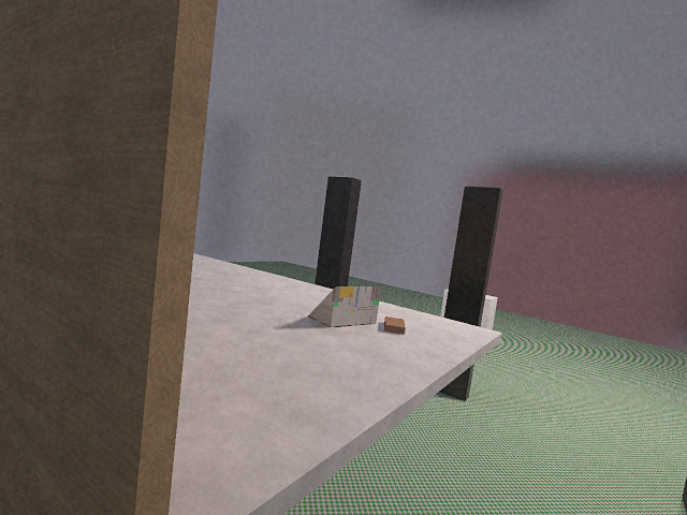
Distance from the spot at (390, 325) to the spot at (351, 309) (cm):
9
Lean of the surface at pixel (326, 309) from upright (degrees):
0
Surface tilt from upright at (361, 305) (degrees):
0
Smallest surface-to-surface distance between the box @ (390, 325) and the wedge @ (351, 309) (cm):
2
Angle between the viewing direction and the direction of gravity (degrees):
85
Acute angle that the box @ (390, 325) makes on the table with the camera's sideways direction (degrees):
84
